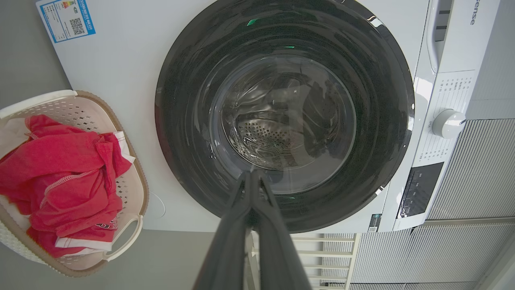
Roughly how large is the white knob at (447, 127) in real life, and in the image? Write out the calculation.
Physical size ~ 5.1 cm
Endpoints: (444, 138), (453, 110)
Apparent size = sqrt((453 - 444)**2 + (138 - 110)**2) = 29 px
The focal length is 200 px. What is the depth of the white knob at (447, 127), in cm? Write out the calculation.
Depth = focal length * physical size / apparent size = 200 * 5.1 / 29 = 35.2 cm
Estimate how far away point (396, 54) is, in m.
0.288
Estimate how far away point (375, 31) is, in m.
0.276
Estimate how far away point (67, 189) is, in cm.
27.3
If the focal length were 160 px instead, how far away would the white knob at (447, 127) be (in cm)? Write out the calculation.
Depth = focal length * physical size / apparent size = 160 * 5.1 / 29 = 28.1 cm
